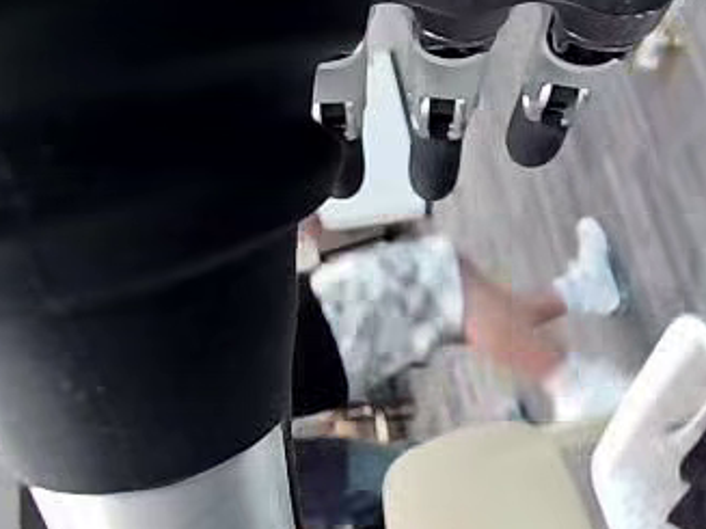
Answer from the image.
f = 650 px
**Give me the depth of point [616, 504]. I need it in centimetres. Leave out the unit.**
53.4

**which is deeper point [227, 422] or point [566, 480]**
point [566, 480]

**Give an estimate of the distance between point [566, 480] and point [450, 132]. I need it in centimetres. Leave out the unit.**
52.3

